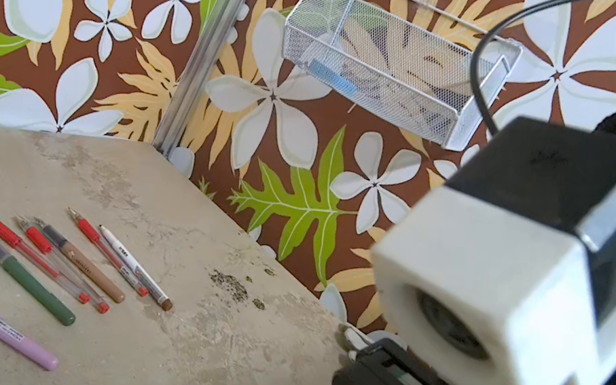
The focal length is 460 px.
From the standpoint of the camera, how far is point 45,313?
360 mm

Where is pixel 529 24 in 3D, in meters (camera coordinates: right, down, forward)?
(0.282, -0.199, 0.644)

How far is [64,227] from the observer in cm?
47.1

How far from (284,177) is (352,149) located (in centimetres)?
13.1

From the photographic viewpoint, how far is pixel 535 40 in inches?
25.26

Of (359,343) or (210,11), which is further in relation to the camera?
(210,11)

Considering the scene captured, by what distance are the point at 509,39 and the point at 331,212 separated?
33.6 cm

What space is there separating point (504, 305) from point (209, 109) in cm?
84.2

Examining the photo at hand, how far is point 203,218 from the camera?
2.275 feet

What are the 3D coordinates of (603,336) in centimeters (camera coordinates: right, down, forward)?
(5.6, 2.6, 9.1)

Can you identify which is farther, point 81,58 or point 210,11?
point 210,11

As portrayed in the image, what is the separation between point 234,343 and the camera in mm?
478

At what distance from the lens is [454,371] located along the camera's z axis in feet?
0.305

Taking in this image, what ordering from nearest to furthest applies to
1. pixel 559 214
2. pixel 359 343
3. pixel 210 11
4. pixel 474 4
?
pixel 559 214 < pixel 359 343 < pixel 474 4 < pixel 210 11

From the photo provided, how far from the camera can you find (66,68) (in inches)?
25.24

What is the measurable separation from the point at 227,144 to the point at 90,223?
0.378 m

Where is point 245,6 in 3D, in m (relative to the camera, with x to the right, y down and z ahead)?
(-0.116, -0.303, 0.831)

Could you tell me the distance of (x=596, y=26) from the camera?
0.615m

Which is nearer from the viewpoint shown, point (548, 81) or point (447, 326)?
point (447, 326)

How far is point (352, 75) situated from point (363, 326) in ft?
1.226

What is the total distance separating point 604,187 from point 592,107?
0.621m

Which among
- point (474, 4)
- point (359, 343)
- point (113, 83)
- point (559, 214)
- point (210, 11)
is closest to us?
point (559, 214)

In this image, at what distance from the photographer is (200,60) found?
0.843m
